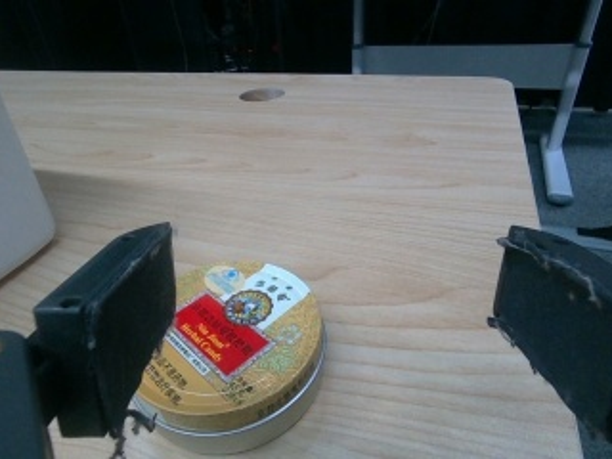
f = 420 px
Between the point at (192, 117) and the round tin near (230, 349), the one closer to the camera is the round tin near (230, 349).
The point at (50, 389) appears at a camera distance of 6.1 centimeters.
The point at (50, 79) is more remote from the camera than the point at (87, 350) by 51.9 centimeters.
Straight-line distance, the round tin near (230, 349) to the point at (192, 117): 31.6 centimeters.
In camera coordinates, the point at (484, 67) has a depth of 148.5 centimeters.
